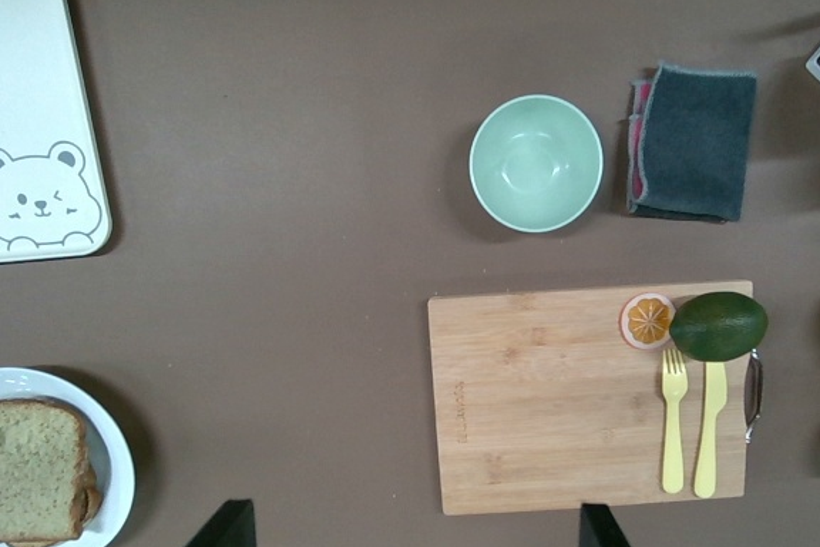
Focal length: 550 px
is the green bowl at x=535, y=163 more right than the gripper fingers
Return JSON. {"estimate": true}
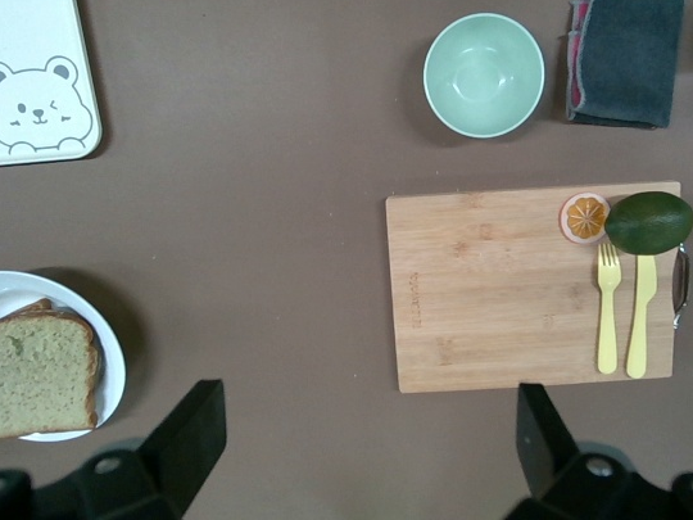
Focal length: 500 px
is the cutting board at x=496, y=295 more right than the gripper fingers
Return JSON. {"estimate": true}
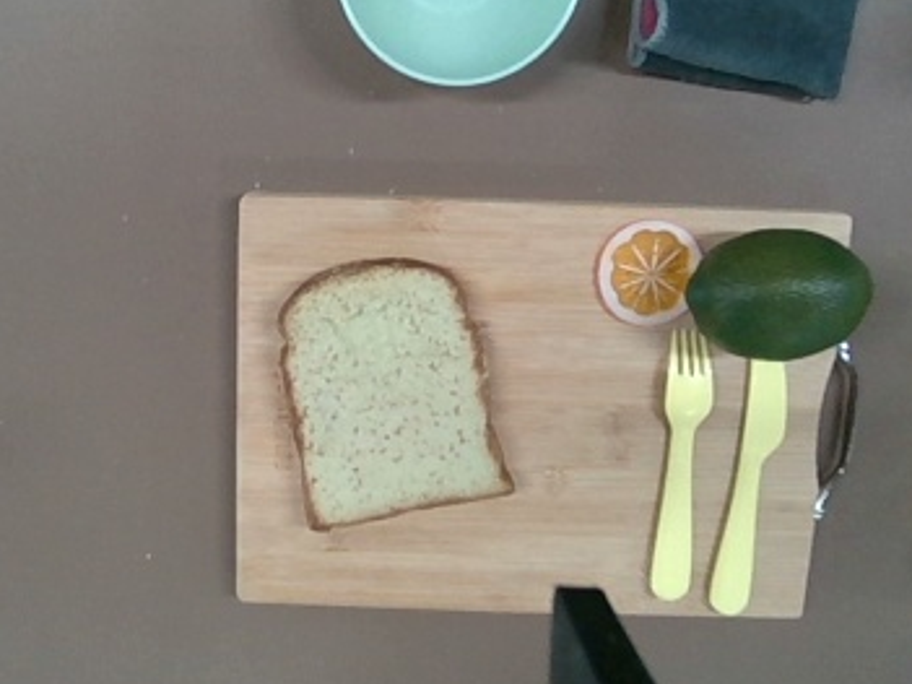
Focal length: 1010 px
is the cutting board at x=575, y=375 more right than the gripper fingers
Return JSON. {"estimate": true}
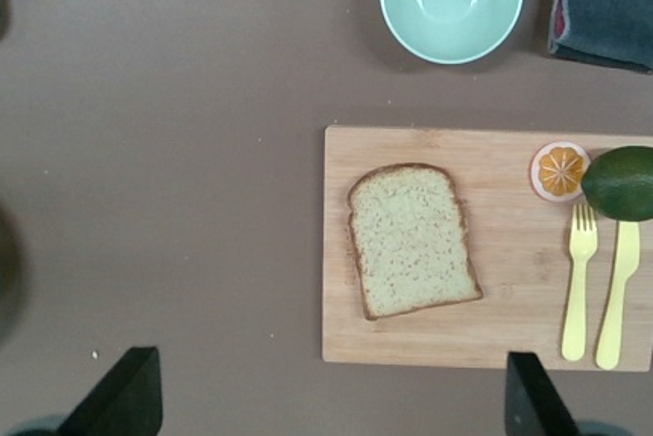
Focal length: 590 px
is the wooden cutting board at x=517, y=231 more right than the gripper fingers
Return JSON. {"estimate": true}
